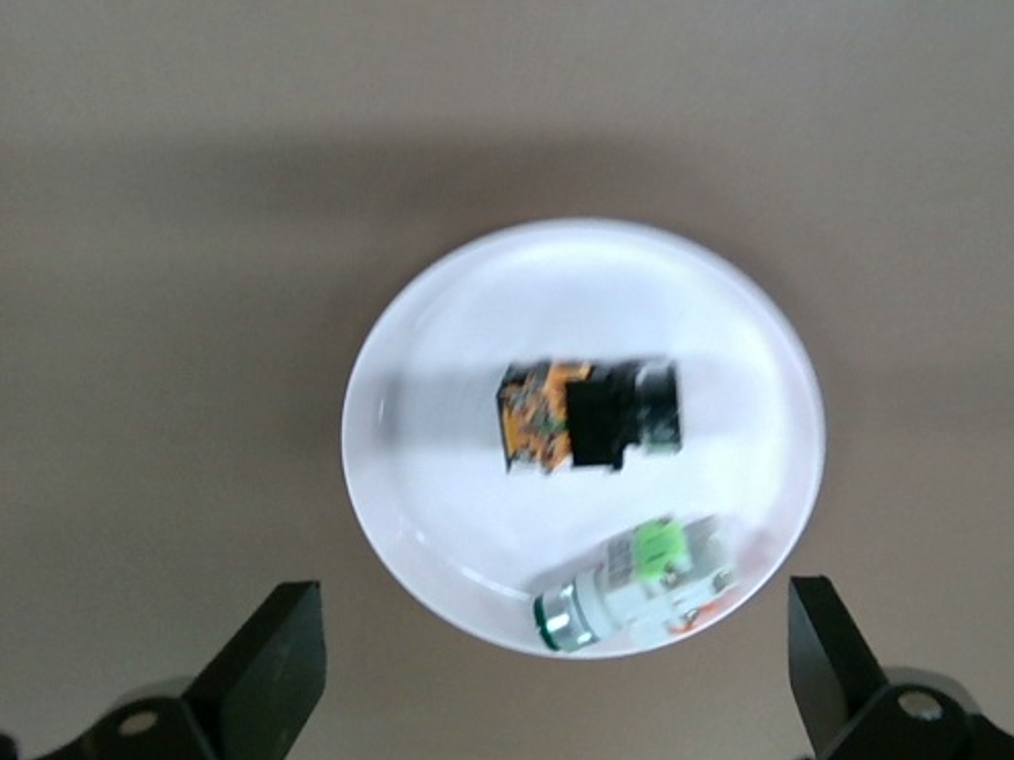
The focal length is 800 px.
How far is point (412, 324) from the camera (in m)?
0.299
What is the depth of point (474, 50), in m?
0.279
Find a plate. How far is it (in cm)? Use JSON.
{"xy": [449, 466], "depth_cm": 31.9}
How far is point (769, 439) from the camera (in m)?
0.316
